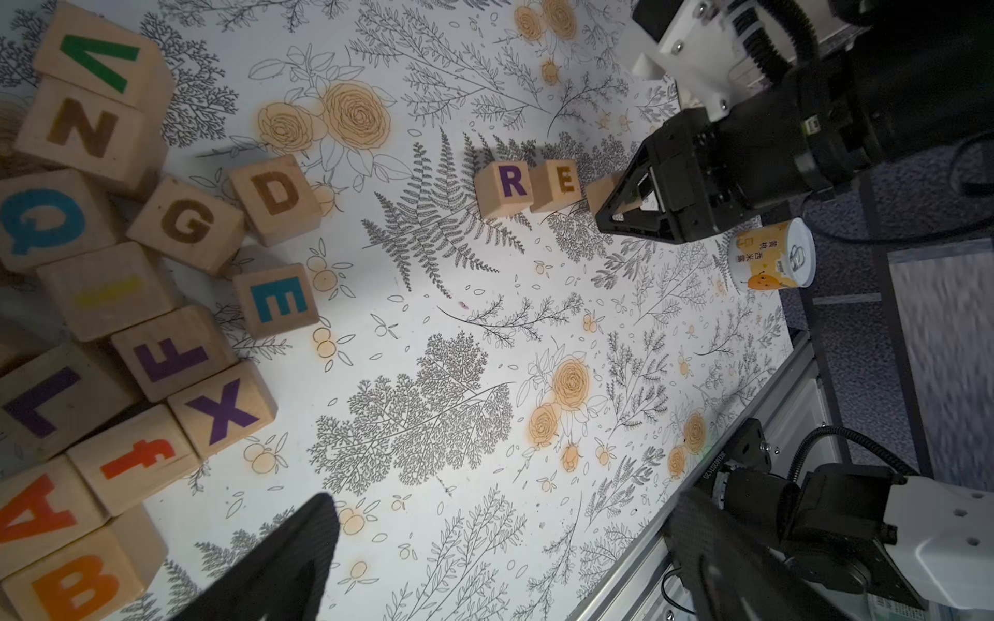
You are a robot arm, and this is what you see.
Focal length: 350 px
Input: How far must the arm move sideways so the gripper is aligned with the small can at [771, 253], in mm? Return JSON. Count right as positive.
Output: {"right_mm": 304}
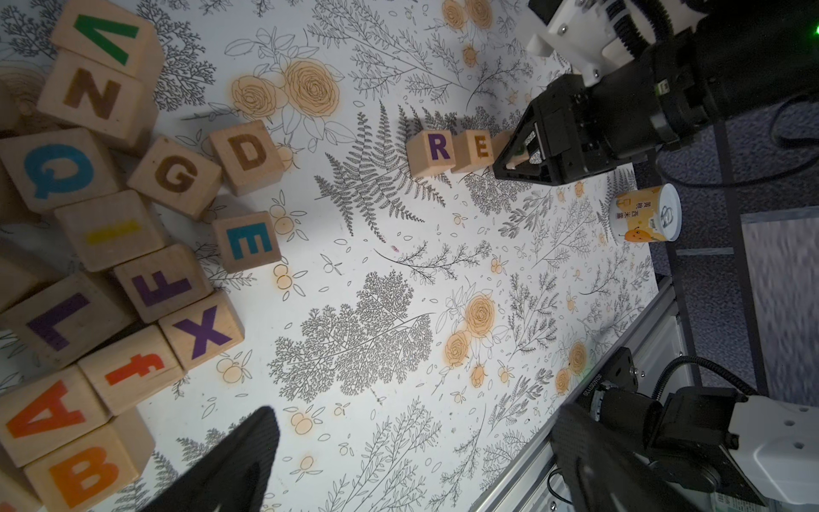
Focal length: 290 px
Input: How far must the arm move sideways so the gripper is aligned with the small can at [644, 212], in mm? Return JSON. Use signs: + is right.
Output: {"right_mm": 317}
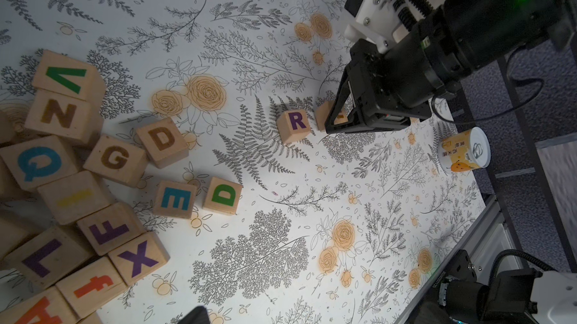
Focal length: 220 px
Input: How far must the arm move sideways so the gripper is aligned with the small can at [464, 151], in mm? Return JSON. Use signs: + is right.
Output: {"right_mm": 287}
